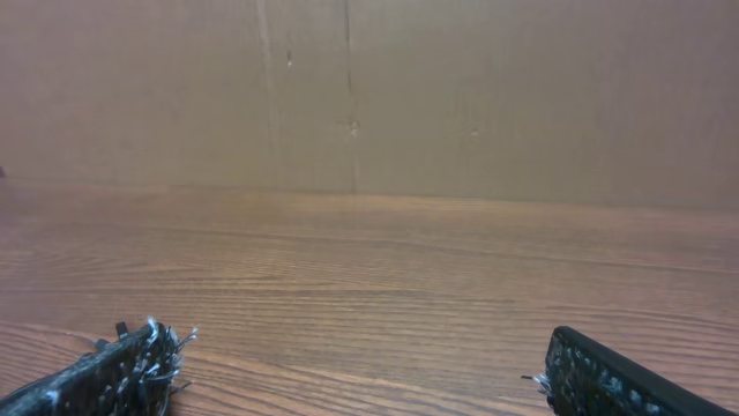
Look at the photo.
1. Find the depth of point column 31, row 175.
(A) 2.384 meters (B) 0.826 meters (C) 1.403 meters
(B) 0.826 meters
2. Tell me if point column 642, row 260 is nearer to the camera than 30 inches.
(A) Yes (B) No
(A) Yes
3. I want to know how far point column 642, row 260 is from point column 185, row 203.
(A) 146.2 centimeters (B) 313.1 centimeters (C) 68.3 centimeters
(C) 68.3 centimeters
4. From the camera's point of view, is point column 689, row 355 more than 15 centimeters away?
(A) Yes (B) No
(A) Yes
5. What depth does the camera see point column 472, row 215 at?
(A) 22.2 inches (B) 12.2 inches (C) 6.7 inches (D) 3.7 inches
(A) 22.2 inches
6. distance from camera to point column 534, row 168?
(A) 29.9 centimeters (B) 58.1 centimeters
(B) 58.1 centimeters
